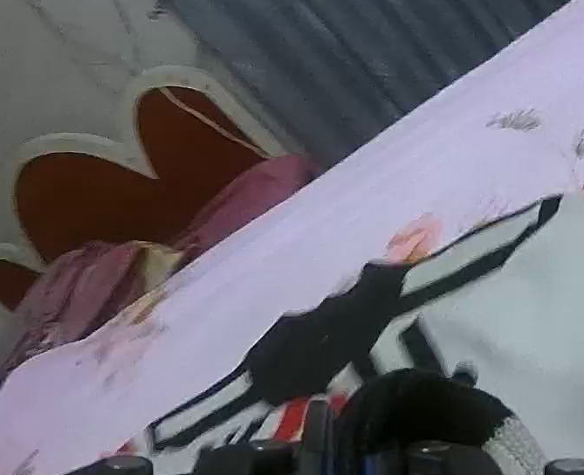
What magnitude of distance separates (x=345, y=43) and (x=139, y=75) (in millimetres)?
658

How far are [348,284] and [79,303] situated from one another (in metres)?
1.328

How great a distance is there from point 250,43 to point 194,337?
1.215m

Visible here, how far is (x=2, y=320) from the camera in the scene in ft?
8.230

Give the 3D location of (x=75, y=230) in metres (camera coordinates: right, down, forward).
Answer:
(-0.782, -0.027, 2.232)

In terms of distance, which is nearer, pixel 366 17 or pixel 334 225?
pixel 334 225

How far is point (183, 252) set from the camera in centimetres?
189.4

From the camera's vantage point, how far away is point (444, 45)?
1601 millimetres

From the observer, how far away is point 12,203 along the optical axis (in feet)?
7.465

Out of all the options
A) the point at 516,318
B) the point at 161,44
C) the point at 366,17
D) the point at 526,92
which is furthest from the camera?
the point at 161,44

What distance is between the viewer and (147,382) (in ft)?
2.262

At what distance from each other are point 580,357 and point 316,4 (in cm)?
149.3

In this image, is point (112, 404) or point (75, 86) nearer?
point (112, 404)

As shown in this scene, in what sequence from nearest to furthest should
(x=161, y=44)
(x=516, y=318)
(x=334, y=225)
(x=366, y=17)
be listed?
(x=516, y=318)
(x=334, y=225)
(x=366, y=17)
(x=161, y=44)

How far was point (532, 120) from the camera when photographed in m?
0.476

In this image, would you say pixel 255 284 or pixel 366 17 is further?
pixel 366 17

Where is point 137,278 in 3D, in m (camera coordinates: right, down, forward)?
(-0.445, 0.117, 1.812)

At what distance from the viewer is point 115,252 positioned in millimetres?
1856

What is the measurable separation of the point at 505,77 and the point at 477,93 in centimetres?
3.3

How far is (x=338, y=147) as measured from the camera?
6.012 ft

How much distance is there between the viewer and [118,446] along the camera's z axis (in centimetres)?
63.7

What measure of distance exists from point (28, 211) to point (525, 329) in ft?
7.257

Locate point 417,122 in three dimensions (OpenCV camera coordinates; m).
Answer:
(0.124, -0.115, 0.627)
